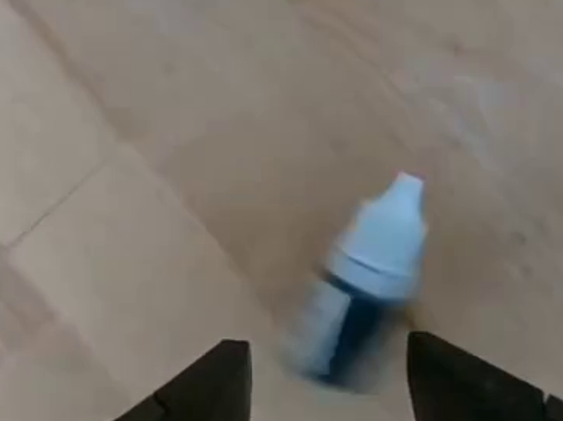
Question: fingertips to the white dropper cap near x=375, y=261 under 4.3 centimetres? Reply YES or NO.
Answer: YES.

